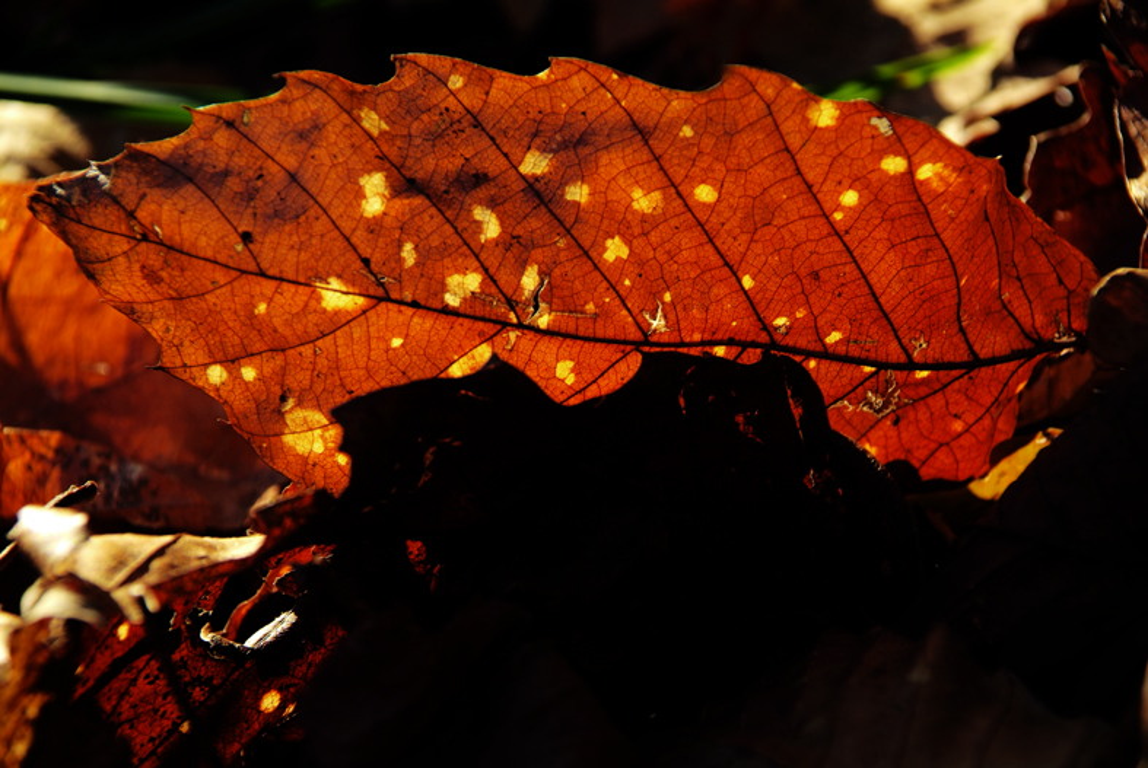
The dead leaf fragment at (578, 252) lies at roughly 0.12 metres from the camera.
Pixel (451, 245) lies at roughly 0.12 metres from the camera.
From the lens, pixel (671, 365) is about 0.12 metres away.
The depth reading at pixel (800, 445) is 0.12 metres.
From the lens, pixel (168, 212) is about 0.12 metres away.
